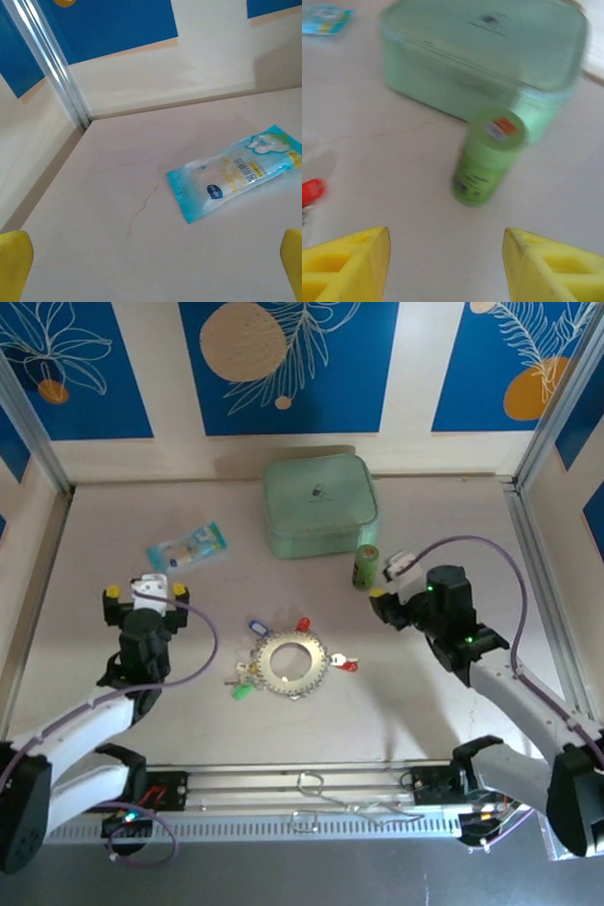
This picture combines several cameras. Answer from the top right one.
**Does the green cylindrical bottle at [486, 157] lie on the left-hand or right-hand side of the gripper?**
right

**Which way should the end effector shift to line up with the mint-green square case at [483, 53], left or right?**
right

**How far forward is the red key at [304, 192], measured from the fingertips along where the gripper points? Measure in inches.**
5.2 in

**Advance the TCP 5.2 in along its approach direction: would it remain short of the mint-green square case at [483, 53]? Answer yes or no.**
yes

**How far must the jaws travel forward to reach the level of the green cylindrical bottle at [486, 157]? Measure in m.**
0.105 m

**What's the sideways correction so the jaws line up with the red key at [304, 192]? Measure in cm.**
left by 14.4 cm

